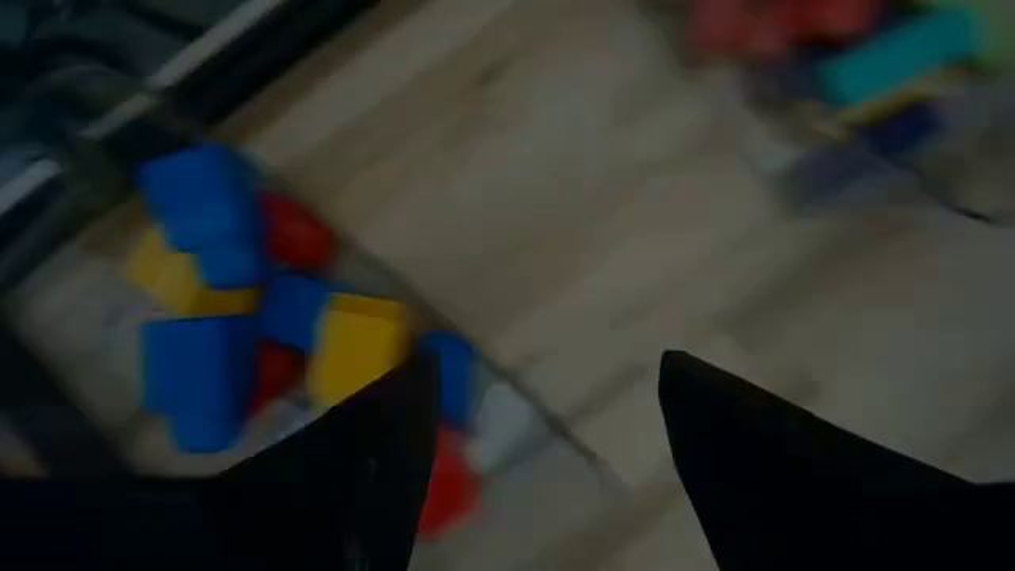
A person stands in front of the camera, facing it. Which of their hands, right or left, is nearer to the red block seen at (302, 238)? right
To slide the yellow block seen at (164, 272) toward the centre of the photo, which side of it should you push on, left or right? left
